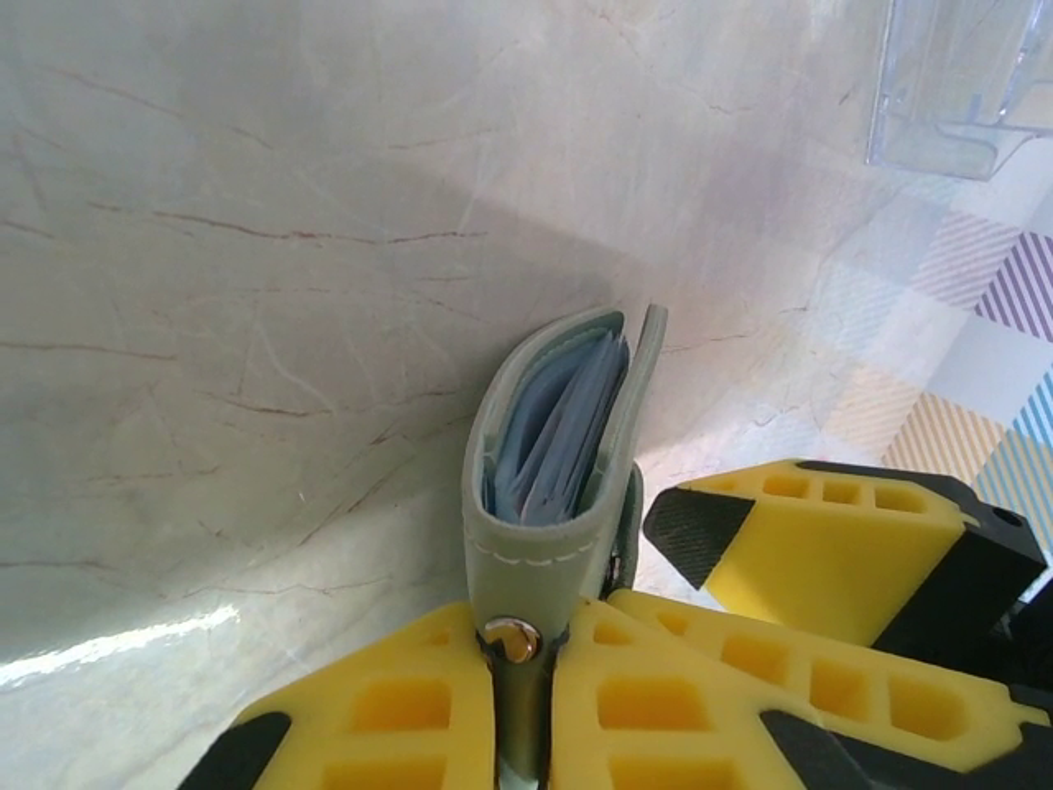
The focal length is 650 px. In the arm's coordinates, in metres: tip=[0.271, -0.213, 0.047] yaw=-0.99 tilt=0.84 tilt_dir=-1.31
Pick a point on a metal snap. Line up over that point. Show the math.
Metal snap: pixel (519, 639)
Going straight down, the gripper lands at: (386, 524)
Error right in the picture ≈ -0.007 m (measured in the arm's xy plane; from this camera angle, the point appears right of the landing spot)
Error up in the picture ≈ 0.017 m (measured in the arm's xy plane; from this camera angle, the point appears below the landing spot)
Picture right, in the arm's axes = (cos(yaw), sin(yaw)) = (cos(-0.99), sin(-0.99)) = (0.549, -0.836)
Picture up, in the arm's axes = (-sin(yaw), cos(yaw)) = (0.836, 0.549)
Move = error right × picture right + error up × picture up = -0.007 × (0.549, -0.836) + 0.017 × (0.836, 0.549) = (0.010, 0.015) m
New position = tip + move = (0.271, -0.213) + (0.010, 0.015) = (0.281, -0.198) m
Distance to move = √(0.010² + 0.015²) = 0.018 m
Lined up already (within 0.02 m)? 0.018 < 0.02, so yes
